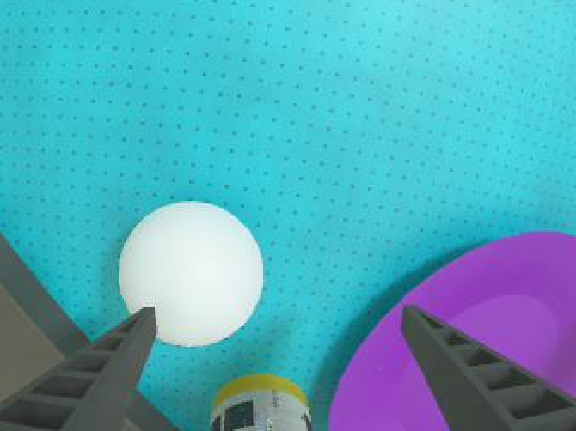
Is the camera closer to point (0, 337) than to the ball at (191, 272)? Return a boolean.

False

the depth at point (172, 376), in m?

It's roughly 0.242 meters from the lens.

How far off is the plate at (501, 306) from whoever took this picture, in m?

I'd say 0.248 meters.

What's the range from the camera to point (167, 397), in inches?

About 9.7 inches from the camera.

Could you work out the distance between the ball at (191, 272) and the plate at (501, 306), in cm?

The distance is about 20.5 centimeters.

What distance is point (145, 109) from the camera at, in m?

It's about 0.193 meters away.

